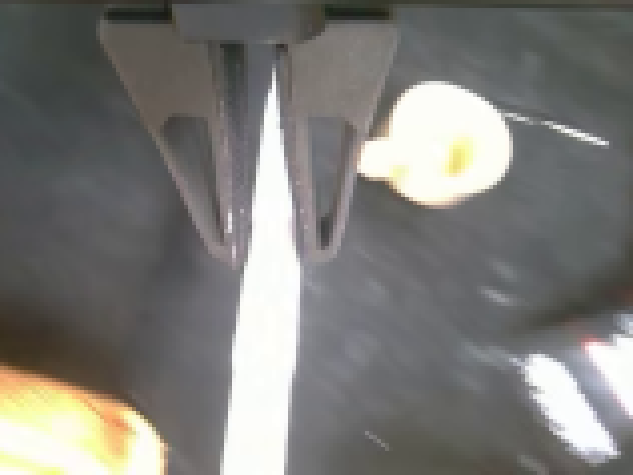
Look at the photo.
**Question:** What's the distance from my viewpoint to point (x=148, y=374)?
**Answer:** Approx. 20.4 cm.

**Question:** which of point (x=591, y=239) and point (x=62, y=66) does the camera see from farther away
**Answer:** Point (x=591, y=239).

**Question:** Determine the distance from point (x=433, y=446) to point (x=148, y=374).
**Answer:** Approx. 14.9 cm.

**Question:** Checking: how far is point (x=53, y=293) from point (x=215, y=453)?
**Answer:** Approx. 10.9 cm.

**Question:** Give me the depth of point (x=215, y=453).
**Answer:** Approx. 20.4 cm.

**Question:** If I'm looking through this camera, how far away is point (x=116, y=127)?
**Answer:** Approx. 22.3 cm.

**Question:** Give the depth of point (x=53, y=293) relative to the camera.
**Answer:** Approx. 20.3 cm.

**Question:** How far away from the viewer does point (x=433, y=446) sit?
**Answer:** Approx. 22.3 cm.

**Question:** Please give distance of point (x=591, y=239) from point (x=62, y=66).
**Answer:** Approx. 31.9 cm.

